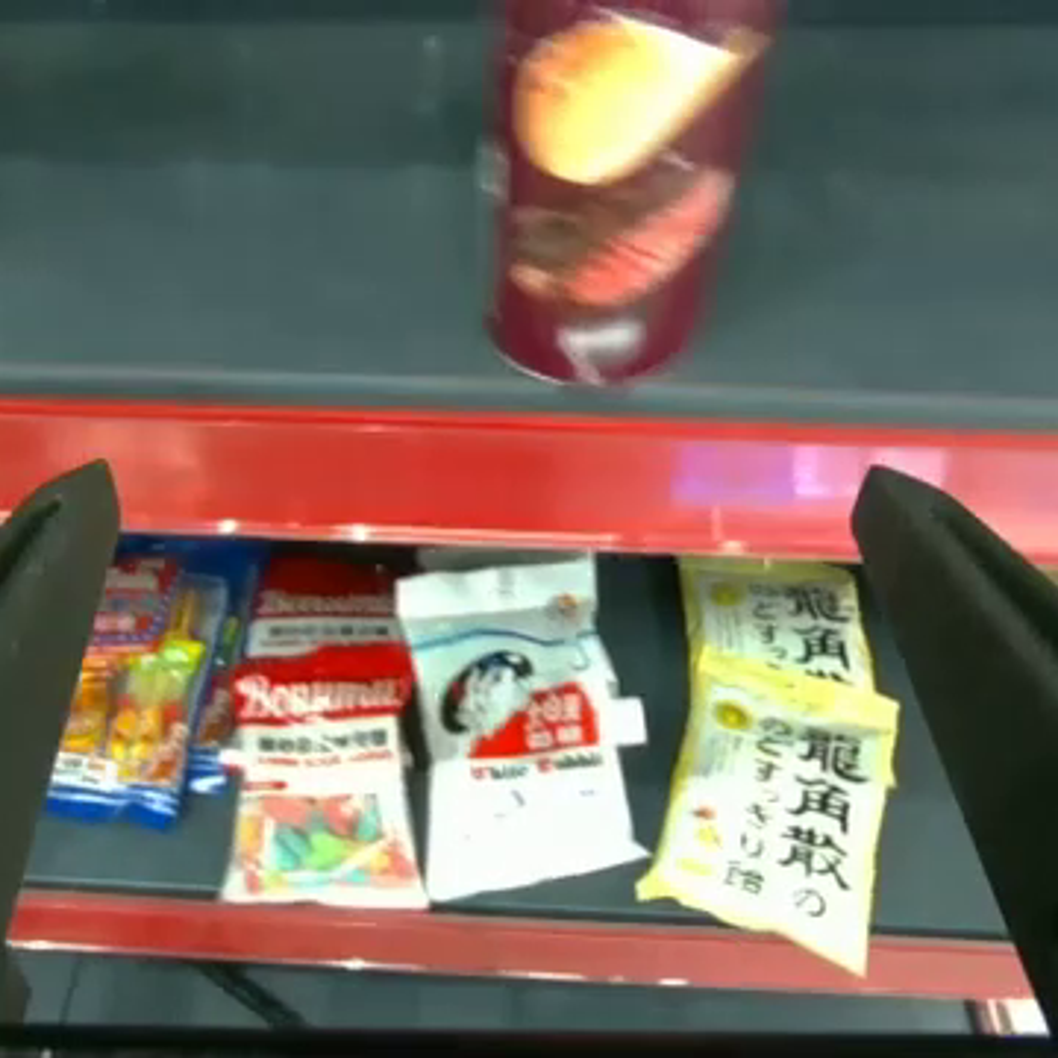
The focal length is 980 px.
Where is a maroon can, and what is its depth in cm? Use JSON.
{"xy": [624, 72], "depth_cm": 21.8}
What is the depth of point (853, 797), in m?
0.626
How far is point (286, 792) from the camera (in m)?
0.636
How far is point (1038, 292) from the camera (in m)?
0.323
